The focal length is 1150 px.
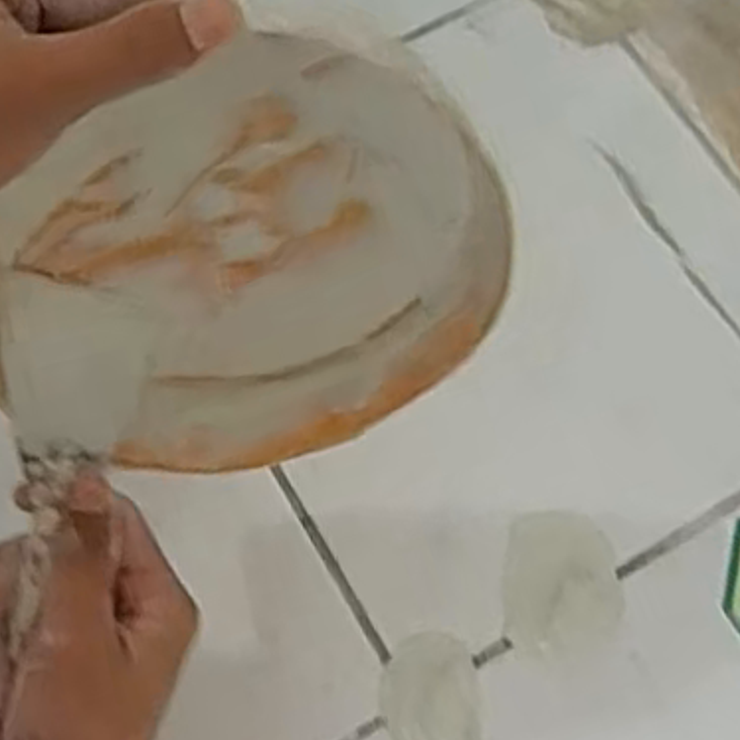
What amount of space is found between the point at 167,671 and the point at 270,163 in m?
0.190

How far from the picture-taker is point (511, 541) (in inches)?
22.89

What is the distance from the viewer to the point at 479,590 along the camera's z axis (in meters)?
0.574

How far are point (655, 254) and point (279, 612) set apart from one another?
0.280 metres

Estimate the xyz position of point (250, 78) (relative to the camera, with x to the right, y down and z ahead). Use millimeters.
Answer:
(-41, -100, 386)

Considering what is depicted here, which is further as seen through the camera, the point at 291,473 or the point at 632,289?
the point at 632,289

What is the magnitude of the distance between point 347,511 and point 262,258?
169mm

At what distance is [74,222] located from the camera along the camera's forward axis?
416 mm

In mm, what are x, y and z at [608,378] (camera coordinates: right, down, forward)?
(120, 3, 615)

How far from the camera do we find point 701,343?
2.082 feet

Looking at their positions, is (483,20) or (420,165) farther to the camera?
(483,20)

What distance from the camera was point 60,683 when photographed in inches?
15.34

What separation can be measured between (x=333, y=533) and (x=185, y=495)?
7.4 cm

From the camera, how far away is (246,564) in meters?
0.555

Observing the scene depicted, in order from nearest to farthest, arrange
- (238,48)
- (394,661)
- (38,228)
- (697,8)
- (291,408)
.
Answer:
(238,48) → (38,228) → (291,408) → (394,661) → (697,8)

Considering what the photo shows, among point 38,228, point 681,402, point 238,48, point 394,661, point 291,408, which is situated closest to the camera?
point 238,48

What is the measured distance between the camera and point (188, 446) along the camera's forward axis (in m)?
0.480

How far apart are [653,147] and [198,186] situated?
0.338m

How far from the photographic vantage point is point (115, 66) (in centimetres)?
31.2

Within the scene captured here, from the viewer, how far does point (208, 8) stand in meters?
0.316

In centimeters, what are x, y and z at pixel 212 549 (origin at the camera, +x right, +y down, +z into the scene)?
(-7.6, 8.5, 55.2)

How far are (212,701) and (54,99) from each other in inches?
12.81

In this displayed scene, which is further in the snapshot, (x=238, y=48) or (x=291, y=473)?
(x=291, y=473)
